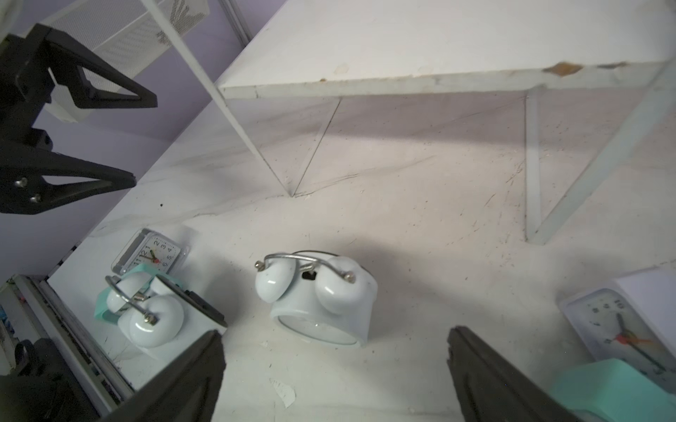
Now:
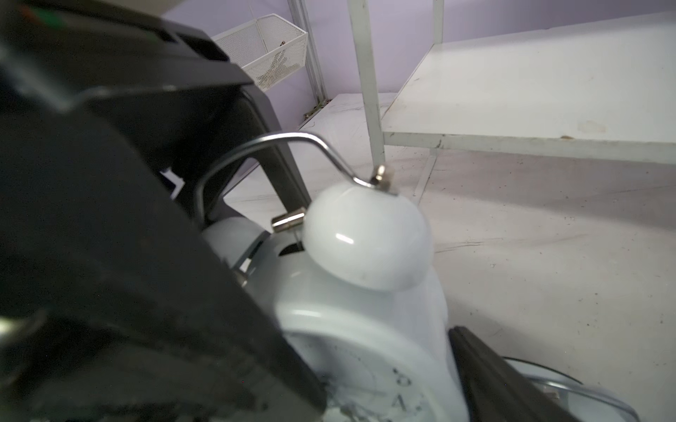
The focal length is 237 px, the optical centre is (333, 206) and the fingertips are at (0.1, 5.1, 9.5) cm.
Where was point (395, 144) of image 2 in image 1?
[232, 97]
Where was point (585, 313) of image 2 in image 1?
[414, 216]
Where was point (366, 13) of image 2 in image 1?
out of view
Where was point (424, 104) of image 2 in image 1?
[257, 57]
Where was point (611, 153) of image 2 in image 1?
[350, 90]
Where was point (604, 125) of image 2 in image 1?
[349, 67]
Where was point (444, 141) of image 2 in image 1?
[258, 91]
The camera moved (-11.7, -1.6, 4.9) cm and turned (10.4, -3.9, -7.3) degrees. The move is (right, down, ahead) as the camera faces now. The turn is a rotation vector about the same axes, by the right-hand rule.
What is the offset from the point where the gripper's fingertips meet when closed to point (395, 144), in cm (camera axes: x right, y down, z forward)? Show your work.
In image 1: (232, 97)
Lens distortion: small
With the camera's turn undone = (232, 97) rotated by (-10.4, 3.9, 7.3) degrees = (267, 138)
Disparity in x = 267 − 395 = -128 px
Pixels from centre = 267 − 333 = -66 px
Depth = (focal length × move right − pixels from centre × move ahead) / disparity = (237 × (-11.7) − (-66) × 4.9) / (-128) = (-2772.9 − (-323.4)) / (-128) = -2449.5 / (-128) = 19.1 cm
Right of the camera ≈ 5.0 cm
Down from the camera ≈ -4.7 cm
From the fingertips = (right, down, depth) − fingertips = (5.0, -4.7, 19.1) − (0.1, 5.1, 9.5) = (4.9, -9.8, 9.6) cm
Is that point where the fingertips would close? no
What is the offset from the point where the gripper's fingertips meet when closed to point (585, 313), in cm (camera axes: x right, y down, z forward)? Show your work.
In image 1: (414, 216)
Lens distortion: small
With the camera's turn undone = (414, 216) rotated by (-10.4, 3.9, 7.3) degrees = (430, 273)
Disparity in x = 430 − 585 = -155 px
Pixels from centre = 430 − 333 = 97 px
Depth = (focal length × move right − pixels from centre × move ahead) / disparity = (237 × (-11.7) − 97 × 4.9) / (-155) = (-2772.9 − 475.3) / (-155) = -3248.2 / (-155) = 21.0 cm
Right of the camera ≈ 22.3 cm
Down from the camera ≈ 8.8 cm
From the fingertips = (right, down, depth) − fingertips = (22.3, 8.8, 21.0) − (0.1, 5.1, 9.5) = (22.2, 3.7, 11.5) cm
Is that point where the fingertips would close? no
